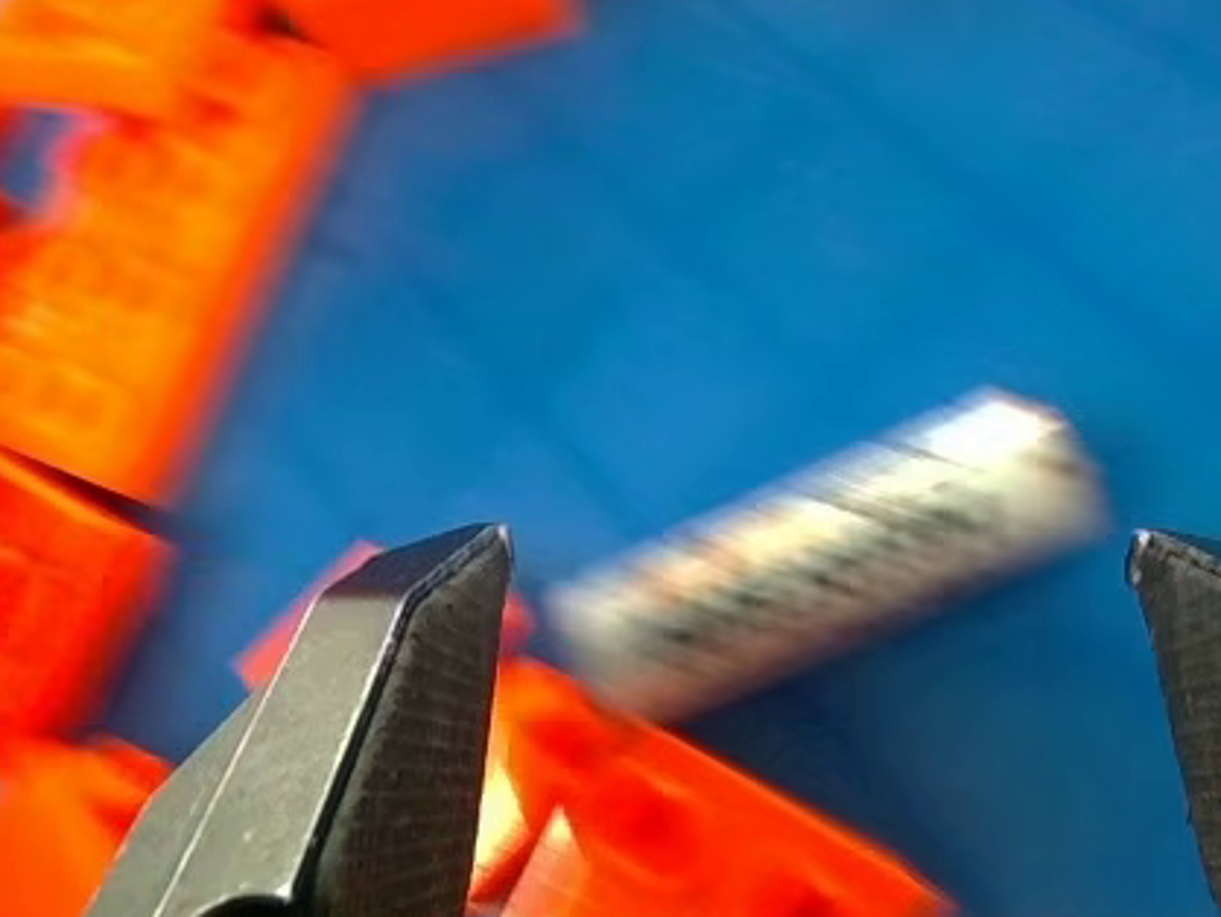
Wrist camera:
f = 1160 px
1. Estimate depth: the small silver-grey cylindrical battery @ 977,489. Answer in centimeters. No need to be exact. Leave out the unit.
11
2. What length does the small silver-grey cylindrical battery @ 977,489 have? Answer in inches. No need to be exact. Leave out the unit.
2
